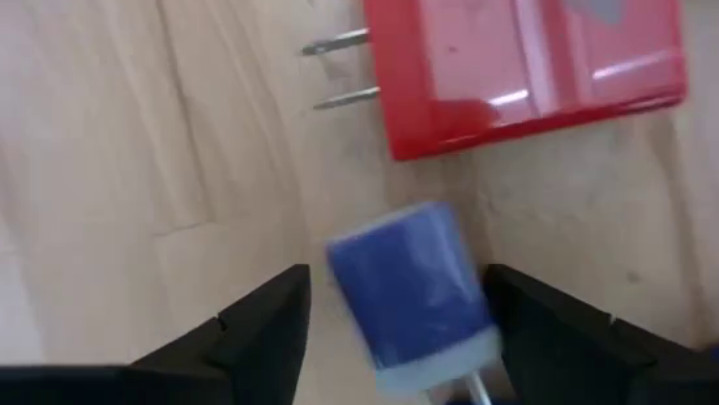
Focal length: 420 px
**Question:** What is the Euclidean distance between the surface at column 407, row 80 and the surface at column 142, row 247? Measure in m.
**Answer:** 0.092 m

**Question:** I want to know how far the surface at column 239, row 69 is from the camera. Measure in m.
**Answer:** 0.114 m

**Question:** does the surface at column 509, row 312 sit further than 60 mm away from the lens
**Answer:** Yes

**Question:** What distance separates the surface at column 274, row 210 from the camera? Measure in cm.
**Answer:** 11.6 cm

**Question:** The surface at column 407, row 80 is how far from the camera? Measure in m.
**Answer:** 0.079 m

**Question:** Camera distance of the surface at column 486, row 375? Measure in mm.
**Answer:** 111 mm

